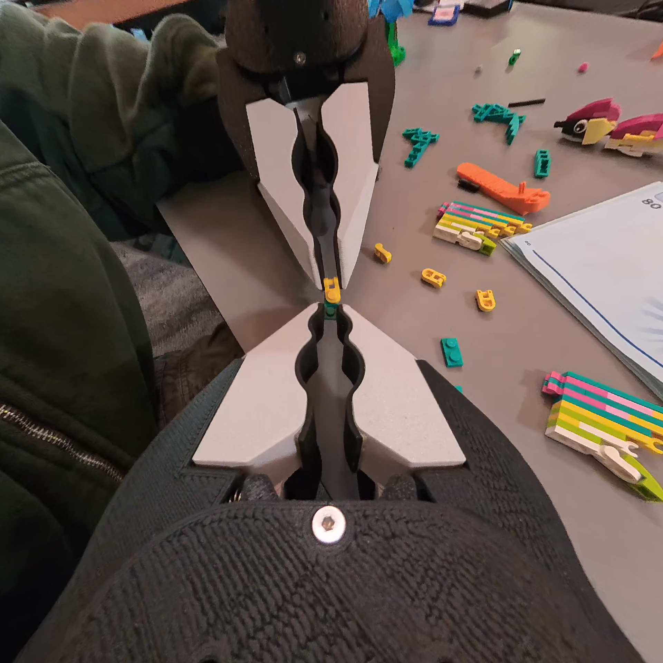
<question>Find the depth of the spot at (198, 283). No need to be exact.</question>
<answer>45 inches, roughly.</answer>
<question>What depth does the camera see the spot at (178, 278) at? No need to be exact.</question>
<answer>It's about 46 inches away.</answer>
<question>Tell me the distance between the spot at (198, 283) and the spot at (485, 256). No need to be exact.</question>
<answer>Somewhere around 46 inches.</answer>
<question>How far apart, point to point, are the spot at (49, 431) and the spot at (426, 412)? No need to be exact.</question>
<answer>approx 7 inches</answer>
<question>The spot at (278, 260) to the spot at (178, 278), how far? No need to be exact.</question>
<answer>My estimate is 46 inches.</answer>
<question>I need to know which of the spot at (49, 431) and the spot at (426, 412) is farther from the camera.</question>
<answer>The spot at (49, 431) sits farther back.</answer>
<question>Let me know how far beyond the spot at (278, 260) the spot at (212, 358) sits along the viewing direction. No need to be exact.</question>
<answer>About 2 inches.</answer>
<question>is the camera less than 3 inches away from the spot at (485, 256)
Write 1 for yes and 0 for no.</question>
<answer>0</answer>
